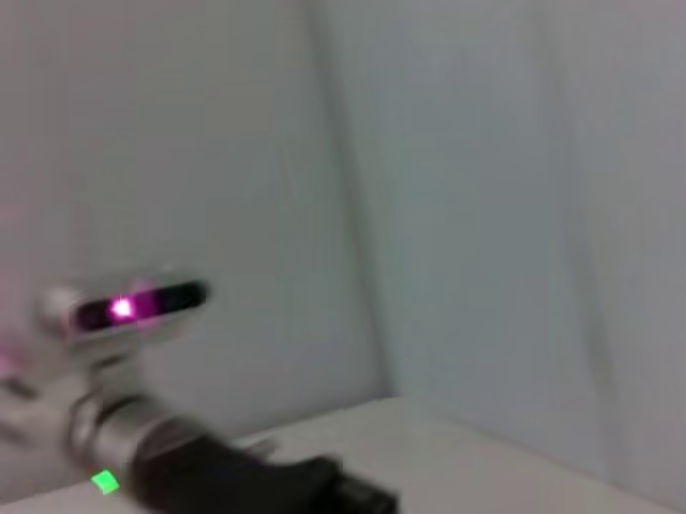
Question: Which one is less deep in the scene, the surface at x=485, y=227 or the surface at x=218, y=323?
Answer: the surface at x=485, y=227

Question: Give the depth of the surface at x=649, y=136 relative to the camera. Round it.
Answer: about 44 cm

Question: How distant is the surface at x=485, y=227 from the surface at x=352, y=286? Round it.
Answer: about 28 cm

